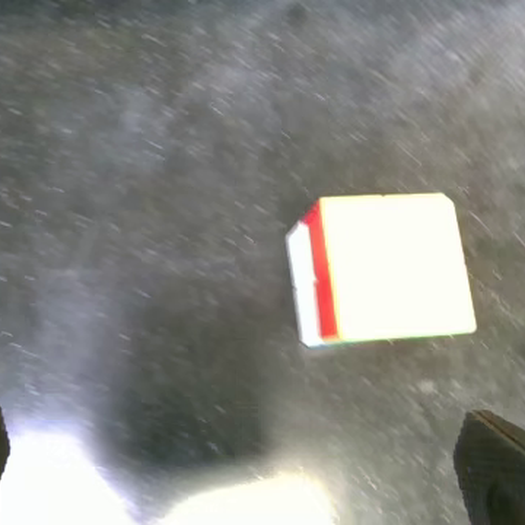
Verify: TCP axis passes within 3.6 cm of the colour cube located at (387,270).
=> No
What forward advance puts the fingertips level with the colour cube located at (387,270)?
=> That'd be 77 mm.
